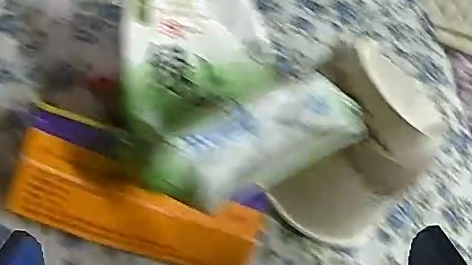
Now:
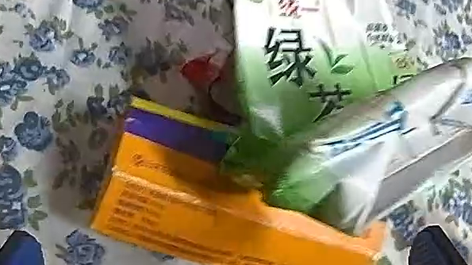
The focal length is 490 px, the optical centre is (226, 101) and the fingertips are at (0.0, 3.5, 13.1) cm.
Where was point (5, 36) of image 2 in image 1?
out of view
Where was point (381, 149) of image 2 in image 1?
[240, 147]
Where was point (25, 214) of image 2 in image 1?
out of view
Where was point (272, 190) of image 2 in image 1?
[152, 181]
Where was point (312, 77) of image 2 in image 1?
[193, 89]
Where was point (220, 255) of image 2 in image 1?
[118, 237]
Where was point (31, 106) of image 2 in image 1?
out of view
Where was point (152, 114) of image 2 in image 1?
[57, 116]
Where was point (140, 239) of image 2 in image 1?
[48, 221]
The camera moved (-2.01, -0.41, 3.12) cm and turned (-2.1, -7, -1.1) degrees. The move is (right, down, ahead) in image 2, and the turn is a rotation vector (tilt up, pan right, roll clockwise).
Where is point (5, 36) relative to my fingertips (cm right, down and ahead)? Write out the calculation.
In image 1: out of view, so can't triangulate
Depth ≈ 19.4 cm
Right of the camera ≈ -9.5 cm
Down from the camera ≈ -2.8 cm
Offset = (right, down, depth) - fingertips = (-9.5, -2.8, 19.4) - (0.0, 3.5, 13.1) = (-9.5, -6.3, 6.3) cm
If I closed now, would that point be between the fingertips? no
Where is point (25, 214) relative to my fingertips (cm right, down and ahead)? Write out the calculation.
In image 1: out of view, so can't triangulate
Depth ≈ 16.0 cm
Right of the camera ≈ -7.1 cm
Down from the camera ≈ 4.0 cm
Offset = (right, down, depth) - fingertips = (-7.1, 4.0, 16.0) - (0.0, 3.5, 13.1) = (-7.1, 0.5, 2.9) cm
If I closed now, would that point be between the fingertips? no
